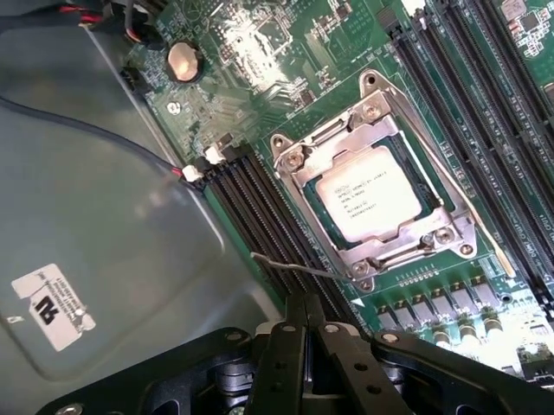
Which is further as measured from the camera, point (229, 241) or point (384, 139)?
point (229, 241)

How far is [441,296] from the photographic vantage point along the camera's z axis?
175 mm

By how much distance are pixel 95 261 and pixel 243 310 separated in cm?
9.4

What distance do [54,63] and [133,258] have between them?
11.0 centimetres

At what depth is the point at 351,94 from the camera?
6.52 inches

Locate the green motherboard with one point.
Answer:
(260,51)

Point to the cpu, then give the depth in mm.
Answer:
(368, 194), 170 mm

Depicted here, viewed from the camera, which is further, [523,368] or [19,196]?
[523,368]

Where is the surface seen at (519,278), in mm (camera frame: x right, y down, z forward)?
(118, 33, 163)

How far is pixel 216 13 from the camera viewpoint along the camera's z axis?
7.02 inches

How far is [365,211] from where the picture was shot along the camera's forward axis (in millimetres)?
174

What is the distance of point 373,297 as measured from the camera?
198mm

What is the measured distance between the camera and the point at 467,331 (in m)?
0.178

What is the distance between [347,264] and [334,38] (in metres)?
0.116

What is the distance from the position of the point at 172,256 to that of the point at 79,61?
0.121m

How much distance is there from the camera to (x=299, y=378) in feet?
0.264

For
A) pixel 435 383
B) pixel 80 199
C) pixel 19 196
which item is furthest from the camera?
pixel 80 199

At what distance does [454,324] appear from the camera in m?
0.184

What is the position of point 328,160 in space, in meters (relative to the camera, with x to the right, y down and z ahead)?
(0.026, -0.026, 0.173)
